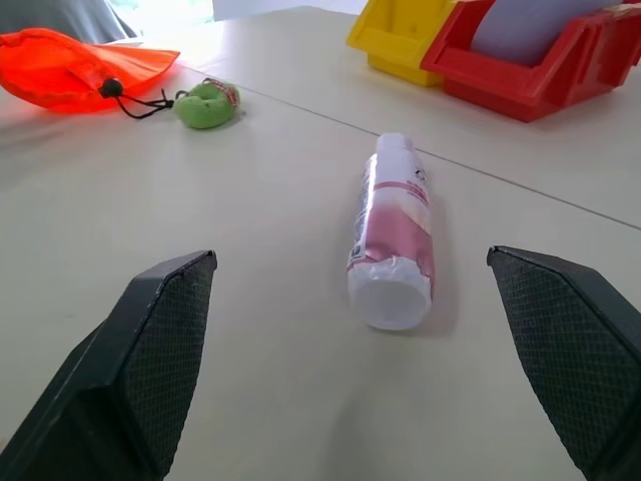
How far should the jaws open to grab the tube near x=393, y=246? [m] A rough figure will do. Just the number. 0.04
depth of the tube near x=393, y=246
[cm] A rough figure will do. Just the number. 17
